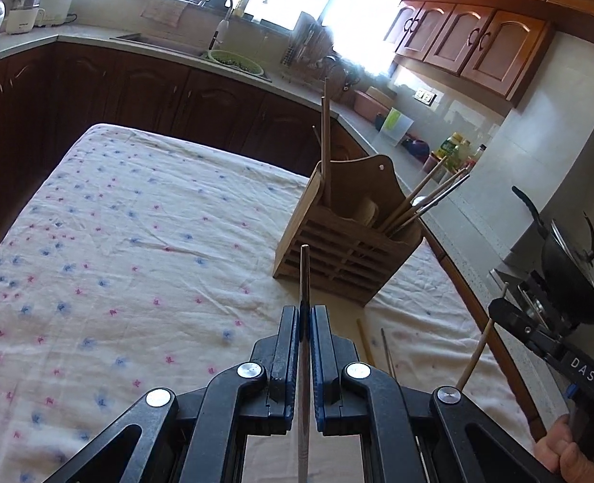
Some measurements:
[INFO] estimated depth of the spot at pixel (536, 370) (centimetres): 38.3
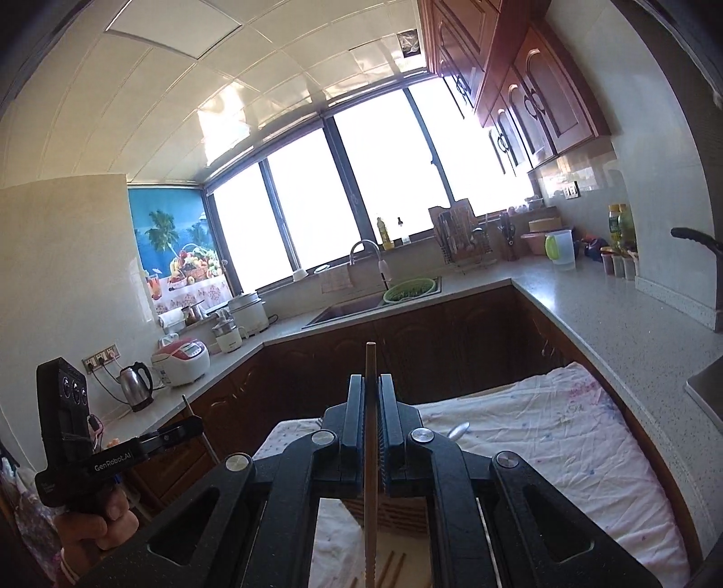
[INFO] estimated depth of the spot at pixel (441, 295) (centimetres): 129.1
